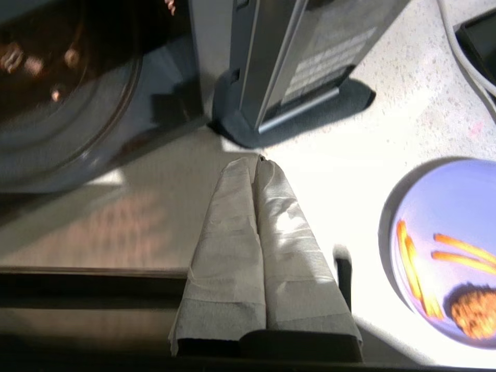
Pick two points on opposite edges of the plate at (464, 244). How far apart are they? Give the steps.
True size ≈ 18.8 cm
Endpoints: (464, 160), (464, 343)
Size in pixels = 343 - 160 = 183 px
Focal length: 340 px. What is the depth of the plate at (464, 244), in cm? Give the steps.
Distance = focal length * true size / size in pixels = 340 * 18.8 / 183 = 34.9 cm
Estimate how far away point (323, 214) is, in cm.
35.3
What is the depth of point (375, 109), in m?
0.37
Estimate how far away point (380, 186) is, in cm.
35.5
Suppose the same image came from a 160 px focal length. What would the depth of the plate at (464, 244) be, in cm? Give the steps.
Distance = focal length * true size / size in pixels = 160 * 18.8 / 183 = 16.4 cm
